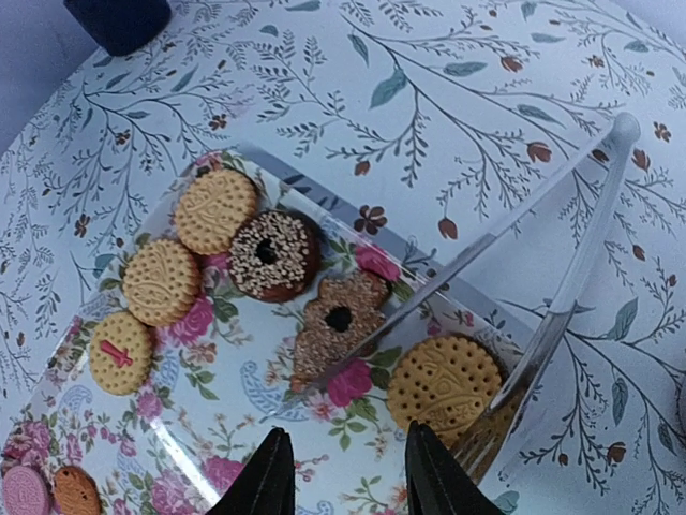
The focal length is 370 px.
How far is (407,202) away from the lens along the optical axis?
18.3 centimetres

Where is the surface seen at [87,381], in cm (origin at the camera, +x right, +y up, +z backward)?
(-15.7, -7.7, -17.6)

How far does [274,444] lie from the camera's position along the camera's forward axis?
82 mm

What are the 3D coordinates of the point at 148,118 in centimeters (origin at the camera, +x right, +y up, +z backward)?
(-15.1, 10.5, -24.1)

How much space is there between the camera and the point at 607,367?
139 millimetres

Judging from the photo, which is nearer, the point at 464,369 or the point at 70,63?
the point at 464,369

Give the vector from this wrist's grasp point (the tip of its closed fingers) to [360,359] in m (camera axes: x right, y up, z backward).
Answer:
(0.006, 0.006, -0.065)

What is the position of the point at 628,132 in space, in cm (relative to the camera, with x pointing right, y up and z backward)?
(18.2, 7.9, -17.6)

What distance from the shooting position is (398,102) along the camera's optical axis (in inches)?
8.10

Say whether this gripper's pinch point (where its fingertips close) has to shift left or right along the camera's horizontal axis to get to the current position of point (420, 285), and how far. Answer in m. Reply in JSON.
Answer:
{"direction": "right", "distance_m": 0.031}

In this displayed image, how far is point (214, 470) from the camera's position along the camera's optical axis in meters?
0.149

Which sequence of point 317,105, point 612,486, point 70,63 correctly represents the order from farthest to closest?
point 70,63
point 317,105
point 612,486

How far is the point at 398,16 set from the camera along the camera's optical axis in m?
0.235

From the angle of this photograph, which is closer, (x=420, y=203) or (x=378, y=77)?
(x=420, y=203)

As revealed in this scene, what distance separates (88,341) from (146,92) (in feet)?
0.662

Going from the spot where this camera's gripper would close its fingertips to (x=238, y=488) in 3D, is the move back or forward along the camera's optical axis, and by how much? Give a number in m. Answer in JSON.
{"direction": "back", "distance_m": 0.031}

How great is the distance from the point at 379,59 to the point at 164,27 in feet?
0.778

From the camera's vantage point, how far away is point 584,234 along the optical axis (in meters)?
0.162

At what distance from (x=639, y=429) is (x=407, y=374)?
0.126m

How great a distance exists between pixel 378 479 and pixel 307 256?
0.104 meters

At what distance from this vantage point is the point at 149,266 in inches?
7.06

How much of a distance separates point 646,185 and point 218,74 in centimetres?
30.3

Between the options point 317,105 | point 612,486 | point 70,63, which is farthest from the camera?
point 70,63

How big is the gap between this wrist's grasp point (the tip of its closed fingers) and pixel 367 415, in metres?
0.059

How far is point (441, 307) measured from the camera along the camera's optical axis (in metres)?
0.151

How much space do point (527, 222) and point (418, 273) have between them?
63mm

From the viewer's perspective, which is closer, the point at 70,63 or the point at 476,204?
the point at 476,204
